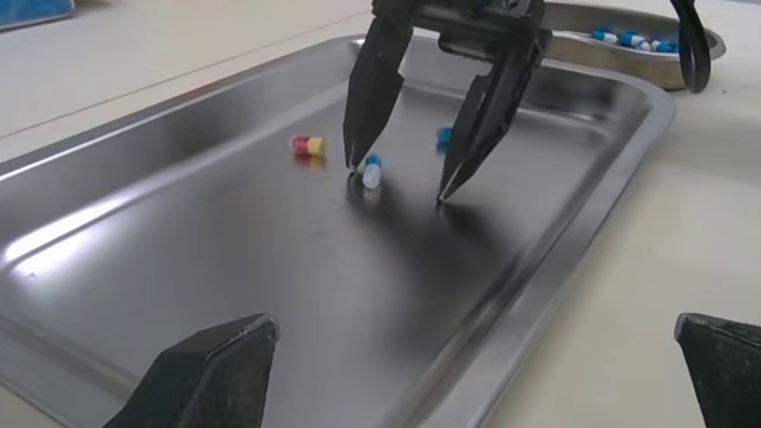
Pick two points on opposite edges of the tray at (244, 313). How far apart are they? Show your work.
Physical span ≈ 21.6 cm
Endpoints: (25, 397), (638, 165)
Span in the image = √((638 − 25)² + (397 − 165)²) = 655 px
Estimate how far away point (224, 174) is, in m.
0.270
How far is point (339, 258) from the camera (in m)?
0.218
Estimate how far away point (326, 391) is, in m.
0.163
